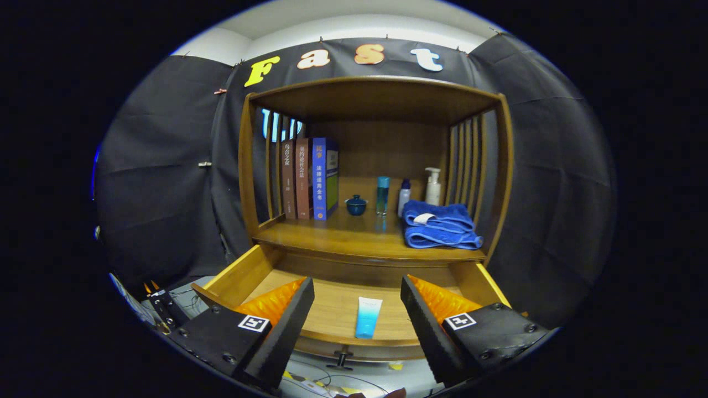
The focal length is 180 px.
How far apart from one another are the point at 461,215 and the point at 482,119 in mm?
292

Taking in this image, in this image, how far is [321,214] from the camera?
54.0cm

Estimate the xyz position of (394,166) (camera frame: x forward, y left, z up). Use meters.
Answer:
(0.620, -0.130, 0.161)

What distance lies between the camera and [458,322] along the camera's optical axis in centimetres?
6.0

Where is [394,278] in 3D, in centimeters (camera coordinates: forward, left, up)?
(38.7, -8.5, -19.5)

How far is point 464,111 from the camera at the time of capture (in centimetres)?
33.6

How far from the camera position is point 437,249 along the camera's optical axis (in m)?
0.352

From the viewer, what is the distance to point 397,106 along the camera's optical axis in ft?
1.274

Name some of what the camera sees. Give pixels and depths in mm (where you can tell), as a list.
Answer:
- tube [368, 317]: 273 mm
- wooden cabinet [376, 166]: 630 mm
- slim bottle [383, 194]: 554 mm
- pump bottle [433, 186]: 529 mm
- small lidded jar [356, 204]: 576 mm
- smaller bottle [404, 197]

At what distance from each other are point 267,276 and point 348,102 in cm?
52.4

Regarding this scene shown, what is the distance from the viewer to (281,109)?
0.386 metres

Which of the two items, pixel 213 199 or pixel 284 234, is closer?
pixel 284 234

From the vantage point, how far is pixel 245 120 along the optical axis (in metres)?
0.300

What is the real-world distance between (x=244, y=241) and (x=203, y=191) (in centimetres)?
55.7

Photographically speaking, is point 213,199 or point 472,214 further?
point 213,199

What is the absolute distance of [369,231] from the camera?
45.9 cm

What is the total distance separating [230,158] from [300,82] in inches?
29.95

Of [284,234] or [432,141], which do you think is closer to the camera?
[284,234]
